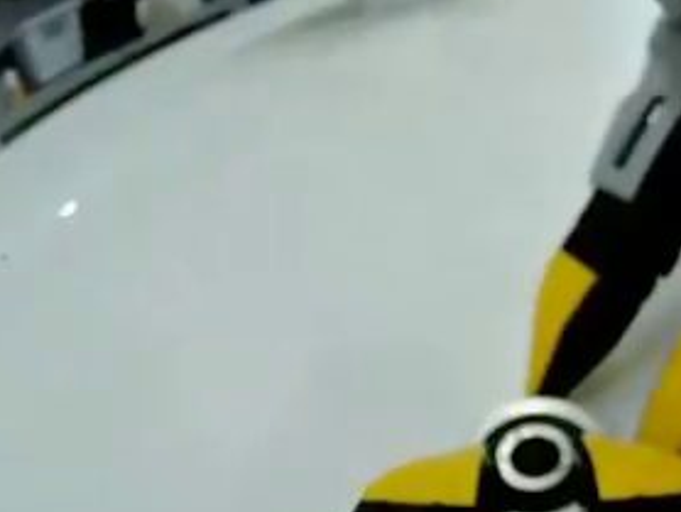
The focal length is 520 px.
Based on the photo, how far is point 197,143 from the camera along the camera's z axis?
0.45m

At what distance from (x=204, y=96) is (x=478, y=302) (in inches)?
19.30

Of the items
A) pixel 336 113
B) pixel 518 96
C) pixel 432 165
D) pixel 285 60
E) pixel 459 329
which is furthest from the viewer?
pixel 285 60

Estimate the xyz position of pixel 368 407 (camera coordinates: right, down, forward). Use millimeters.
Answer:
(7, 52, 176)

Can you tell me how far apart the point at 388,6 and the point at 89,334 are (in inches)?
26.03

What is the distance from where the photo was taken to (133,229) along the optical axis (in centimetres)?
35.2

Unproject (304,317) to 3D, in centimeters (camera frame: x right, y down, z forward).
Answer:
(-1.6, 2.6, 22.4)

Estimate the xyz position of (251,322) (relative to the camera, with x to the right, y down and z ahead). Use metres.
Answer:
(-0.041, 0.029, 0.233)

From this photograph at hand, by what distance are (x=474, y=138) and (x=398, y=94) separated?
12.0 cm

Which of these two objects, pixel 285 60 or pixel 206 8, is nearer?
pixel 285 60

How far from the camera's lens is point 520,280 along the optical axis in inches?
7.89

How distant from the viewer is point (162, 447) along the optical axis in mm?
190

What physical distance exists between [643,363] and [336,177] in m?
0.22

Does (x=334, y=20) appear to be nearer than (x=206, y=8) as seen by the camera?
Yes

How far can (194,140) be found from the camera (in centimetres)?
46.4

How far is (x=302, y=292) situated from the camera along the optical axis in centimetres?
23.8

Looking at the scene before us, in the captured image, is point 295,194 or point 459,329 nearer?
point 459,329

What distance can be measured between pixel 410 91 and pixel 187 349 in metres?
0.28

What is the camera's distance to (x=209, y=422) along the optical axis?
0.19 metres

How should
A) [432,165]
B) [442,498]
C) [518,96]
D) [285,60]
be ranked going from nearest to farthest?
[442,498] < [432,165] < [518,96] < [285,60]

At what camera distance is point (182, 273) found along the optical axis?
0.932ft

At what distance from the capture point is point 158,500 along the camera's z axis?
0.558 feet

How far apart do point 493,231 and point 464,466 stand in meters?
0.15
